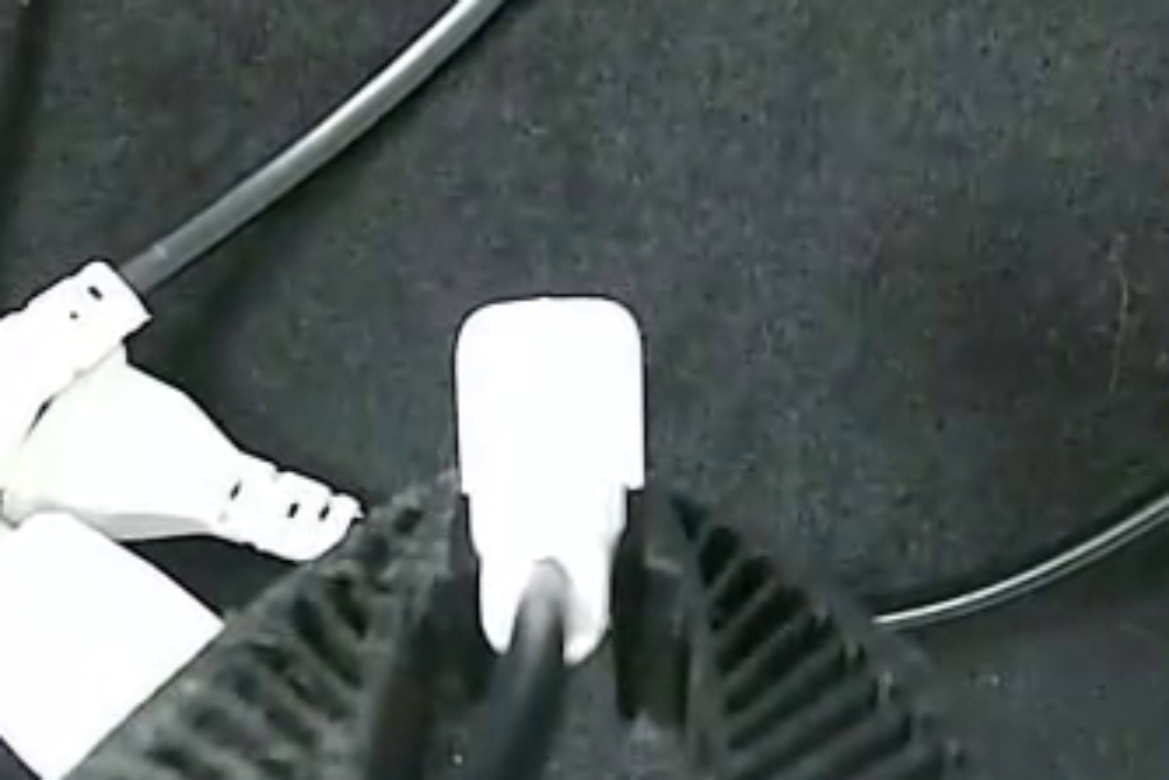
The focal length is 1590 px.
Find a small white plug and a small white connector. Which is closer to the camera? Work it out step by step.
Small white plug: at (124, 456), depth ≈ 18.5 cm
Small white connector: at (544, 369), depth ≈ 13.3 cm
Comparison: 13.3 < 18.5
Answer: small white connector
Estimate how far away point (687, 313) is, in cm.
18.9
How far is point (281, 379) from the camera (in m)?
0.194
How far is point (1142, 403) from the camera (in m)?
0.182
